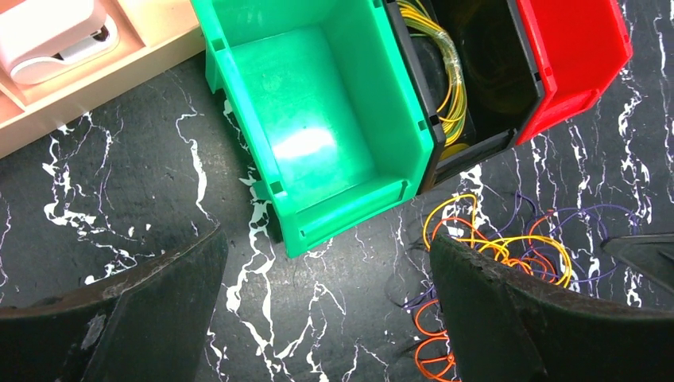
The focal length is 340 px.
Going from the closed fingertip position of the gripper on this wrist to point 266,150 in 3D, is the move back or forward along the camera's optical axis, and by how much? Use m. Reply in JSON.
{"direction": "forward", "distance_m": 0.056}

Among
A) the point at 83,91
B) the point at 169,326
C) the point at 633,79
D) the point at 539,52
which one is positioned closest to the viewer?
the point at 169,326

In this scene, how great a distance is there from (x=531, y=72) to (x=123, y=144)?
32.4 cm

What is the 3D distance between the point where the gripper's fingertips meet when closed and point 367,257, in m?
0.174

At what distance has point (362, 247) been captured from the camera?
12.33 inches

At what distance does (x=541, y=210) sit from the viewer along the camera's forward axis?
1.265ft

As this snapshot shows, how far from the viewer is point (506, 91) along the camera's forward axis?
305mm

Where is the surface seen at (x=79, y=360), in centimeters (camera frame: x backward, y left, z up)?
(-6.3, 4.7, -3.1)

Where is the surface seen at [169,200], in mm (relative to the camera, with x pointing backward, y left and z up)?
(-261, 123, -5)

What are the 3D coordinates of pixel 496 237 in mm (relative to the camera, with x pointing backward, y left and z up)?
(-364, -176, -46)

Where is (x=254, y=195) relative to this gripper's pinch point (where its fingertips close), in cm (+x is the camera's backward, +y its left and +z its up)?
(-13.3, 6.0, 1.7)

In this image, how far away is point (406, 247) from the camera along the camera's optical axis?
1.076 ft

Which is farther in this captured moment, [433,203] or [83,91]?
[433,203]

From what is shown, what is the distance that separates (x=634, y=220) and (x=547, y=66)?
0.300 meters

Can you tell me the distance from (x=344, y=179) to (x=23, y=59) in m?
0.226

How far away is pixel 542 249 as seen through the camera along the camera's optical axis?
38.6 centimetres

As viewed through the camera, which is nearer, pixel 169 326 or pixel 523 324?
pixel 523 324

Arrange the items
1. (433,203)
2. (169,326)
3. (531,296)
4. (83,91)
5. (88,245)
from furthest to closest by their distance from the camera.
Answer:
(433,203), (88,245), (83,91), (169,326), (531,296)

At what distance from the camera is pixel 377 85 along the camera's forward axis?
0.855 feet

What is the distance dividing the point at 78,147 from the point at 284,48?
17.3cm

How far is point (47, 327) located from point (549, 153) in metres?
0.452

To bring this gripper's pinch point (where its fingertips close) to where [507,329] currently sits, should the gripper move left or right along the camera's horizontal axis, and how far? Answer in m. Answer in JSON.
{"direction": "right", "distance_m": 0.045}

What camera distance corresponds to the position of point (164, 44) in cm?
22.3

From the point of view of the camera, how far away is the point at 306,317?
296 mm

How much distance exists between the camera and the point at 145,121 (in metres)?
0.256

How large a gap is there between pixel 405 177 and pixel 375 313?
0.434 ft

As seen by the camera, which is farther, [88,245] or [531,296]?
[88,245]
